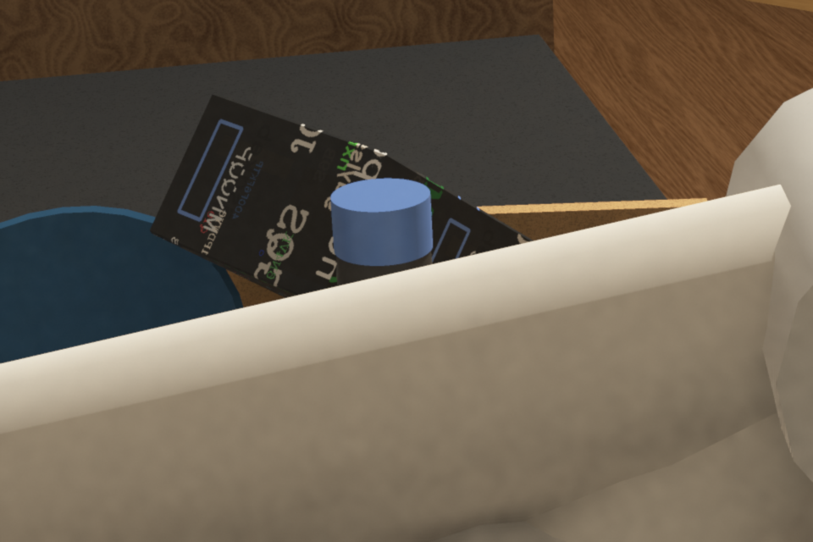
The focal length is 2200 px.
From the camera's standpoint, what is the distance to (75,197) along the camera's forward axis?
1.376 metres

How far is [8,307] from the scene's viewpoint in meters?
0.883

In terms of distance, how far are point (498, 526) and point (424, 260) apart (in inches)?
5.72

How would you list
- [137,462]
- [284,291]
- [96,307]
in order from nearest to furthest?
[137,462] → [284,291] → [96,307]

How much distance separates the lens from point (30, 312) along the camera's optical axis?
2.904 ft

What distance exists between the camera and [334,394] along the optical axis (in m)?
0.516

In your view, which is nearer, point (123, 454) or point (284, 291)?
point (123, 454)

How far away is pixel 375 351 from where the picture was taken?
51.7cm

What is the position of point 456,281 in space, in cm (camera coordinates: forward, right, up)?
(52.4, 1.2, -0.3)

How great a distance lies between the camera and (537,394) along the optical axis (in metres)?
0.507

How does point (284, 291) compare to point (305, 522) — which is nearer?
point (305, 522)

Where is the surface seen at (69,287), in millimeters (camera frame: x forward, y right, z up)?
(885, -136, -7)

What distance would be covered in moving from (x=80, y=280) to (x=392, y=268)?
0.264 meters

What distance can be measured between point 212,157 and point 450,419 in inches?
12.57

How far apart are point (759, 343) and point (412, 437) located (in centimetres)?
8.3

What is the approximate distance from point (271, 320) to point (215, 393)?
24 millimetres

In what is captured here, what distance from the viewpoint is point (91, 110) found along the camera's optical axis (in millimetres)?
1549

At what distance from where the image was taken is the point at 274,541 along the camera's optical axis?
528 millimetres

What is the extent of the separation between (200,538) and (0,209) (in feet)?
2.837

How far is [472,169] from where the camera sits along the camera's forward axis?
1.388m

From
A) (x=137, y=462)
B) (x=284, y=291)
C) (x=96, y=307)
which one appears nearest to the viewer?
(x=137, y=462)

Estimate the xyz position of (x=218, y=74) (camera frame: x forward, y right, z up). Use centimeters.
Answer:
(161.7, -13.8, 14.4)

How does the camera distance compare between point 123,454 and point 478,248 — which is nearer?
point 123,454
